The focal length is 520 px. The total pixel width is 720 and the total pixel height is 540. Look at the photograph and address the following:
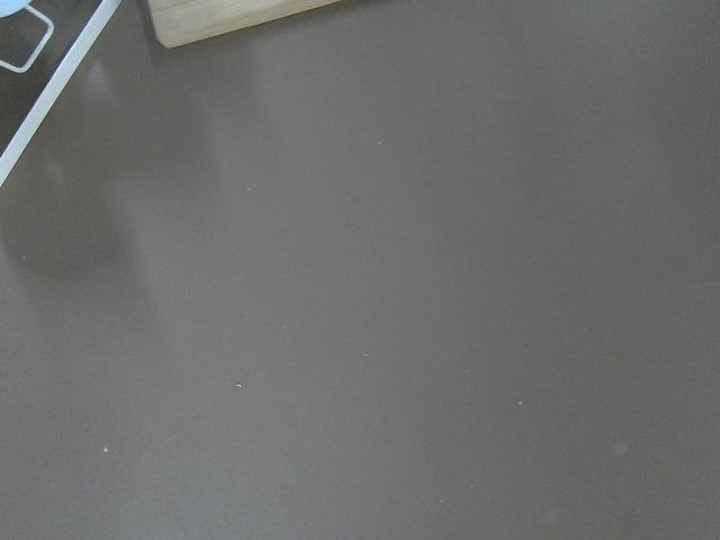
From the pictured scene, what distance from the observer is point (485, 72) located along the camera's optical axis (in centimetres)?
36.7

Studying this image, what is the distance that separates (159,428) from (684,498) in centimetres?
36.6

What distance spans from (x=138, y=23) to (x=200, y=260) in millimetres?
183

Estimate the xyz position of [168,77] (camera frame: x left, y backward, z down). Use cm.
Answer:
(14.1, -38.3, -14.4)

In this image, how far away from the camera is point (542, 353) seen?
359mm

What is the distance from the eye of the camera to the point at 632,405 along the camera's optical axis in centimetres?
35.4

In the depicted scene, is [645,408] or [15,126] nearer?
[645,408]

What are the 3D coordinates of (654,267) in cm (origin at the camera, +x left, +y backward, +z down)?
(-20.0, -35.5, -0.4)

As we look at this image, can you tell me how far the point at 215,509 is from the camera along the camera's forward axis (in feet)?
1.223

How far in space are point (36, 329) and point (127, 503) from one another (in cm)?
14.4

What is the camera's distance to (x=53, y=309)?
0.385m

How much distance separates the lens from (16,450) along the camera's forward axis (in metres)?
0.384

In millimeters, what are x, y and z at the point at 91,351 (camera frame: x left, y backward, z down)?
(196, -382, 57)

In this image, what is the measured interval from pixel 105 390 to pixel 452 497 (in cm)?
26.0

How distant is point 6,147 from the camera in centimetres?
38.4

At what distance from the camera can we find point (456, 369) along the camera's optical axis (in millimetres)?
363

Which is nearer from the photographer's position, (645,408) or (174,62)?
(645,408)

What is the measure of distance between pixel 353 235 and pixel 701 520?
30.4 cm

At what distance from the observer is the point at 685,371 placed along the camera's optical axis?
0.352m

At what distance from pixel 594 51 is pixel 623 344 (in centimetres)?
20.3
